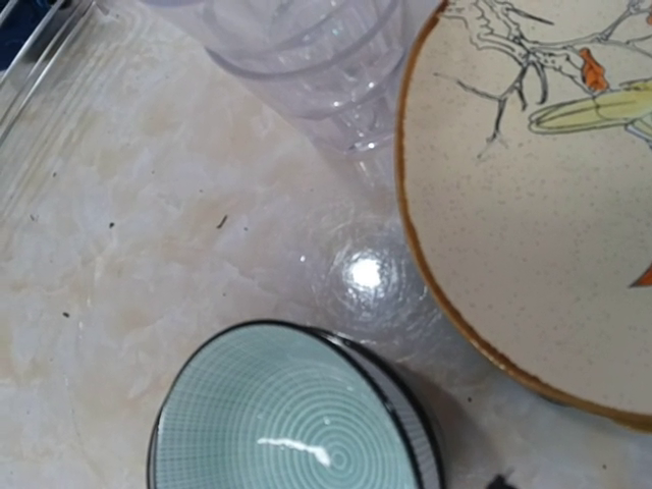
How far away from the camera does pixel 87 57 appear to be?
0.341 meters

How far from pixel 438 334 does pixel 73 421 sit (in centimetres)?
21.0

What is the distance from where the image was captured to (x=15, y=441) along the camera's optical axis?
0.286 m

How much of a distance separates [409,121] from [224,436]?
140 millimetres

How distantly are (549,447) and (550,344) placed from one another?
0.246ft

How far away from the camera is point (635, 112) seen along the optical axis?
0.166 metres

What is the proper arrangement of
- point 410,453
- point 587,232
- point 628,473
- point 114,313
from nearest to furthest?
point 410,453 < point 587,232 < point 628,473 < point 114,313

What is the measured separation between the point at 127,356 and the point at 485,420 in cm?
18.7

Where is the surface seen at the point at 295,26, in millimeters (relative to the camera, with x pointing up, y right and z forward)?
(68, -8, 154)

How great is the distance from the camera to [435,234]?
17.3 centimetres

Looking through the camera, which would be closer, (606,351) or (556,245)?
(606,351)

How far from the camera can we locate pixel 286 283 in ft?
0.827

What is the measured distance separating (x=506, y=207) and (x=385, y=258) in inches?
2.95

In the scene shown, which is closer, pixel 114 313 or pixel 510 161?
pixel 510 161

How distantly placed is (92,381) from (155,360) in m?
0.046

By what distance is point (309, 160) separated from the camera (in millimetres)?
264

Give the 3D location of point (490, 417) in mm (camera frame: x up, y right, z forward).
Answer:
(-73, 72, 209)

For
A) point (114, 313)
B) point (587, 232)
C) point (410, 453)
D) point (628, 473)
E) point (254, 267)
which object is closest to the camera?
point (410, 453)

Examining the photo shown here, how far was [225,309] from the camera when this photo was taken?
259mm

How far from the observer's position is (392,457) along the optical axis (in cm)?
18.2

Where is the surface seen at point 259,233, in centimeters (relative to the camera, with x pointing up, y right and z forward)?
(0.6, -3.1, 26.3)

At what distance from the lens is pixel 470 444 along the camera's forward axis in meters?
0.209
